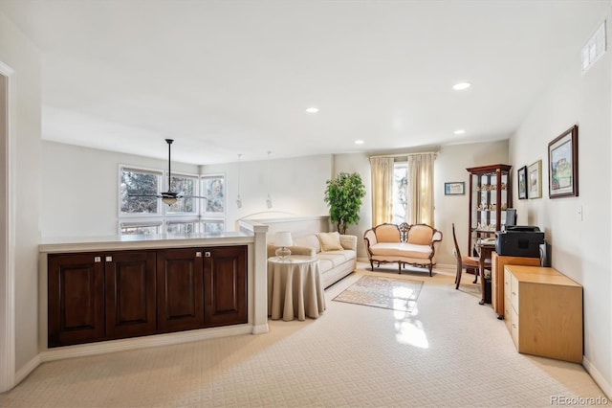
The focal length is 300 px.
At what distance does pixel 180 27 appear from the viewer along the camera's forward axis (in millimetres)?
2174

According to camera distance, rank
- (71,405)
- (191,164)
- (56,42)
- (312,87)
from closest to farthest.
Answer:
(71,405)
(56,42)
(312,87)
(191,164)

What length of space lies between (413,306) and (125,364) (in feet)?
10.6

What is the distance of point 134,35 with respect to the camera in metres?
2.28

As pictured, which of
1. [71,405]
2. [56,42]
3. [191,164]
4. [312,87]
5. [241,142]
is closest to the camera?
[71,405]

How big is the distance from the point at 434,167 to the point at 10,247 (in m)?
6.51

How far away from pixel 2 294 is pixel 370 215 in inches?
240

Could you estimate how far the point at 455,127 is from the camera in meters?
4.92

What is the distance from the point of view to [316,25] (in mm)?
2146

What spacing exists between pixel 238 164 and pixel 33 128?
6.34m

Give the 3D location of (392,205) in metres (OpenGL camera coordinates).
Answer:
(1.95, -0.03, -6.73)

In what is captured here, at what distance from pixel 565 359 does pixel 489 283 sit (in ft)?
5.25

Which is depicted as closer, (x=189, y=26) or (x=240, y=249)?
(x=189, y=26)

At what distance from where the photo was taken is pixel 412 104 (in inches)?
150

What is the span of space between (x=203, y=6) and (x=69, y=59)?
5.26 ft

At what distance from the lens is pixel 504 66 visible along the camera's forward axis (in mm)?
2773

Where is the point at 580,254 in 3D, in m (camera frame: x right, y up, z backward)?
(2.26, -0.41, -2.46)

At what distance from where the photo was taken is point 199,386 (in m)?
2.17

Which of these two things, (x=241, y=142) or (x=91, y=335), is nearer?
(x=91, y=335)

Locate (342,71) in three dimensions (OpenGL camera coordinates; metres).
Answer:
(0.35, 1.27, -2.87)

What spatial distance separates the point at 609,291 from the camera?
2.01m

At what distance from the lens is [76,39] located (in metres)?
2.34

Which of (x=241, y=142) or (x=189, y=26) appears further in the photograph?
(x=241, y=142)
